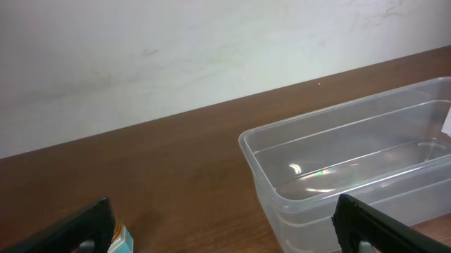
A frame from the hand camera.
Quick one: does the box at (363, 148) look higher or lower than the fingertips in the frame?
higher
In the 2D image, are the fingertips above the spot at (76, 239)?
yes
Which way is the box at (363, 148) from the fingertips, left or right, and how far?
right: 8.2 in
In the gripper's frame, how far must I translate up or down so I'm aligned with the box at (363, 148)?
down: 4.3 in
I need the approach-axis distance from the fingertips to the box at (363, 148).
8.9 in
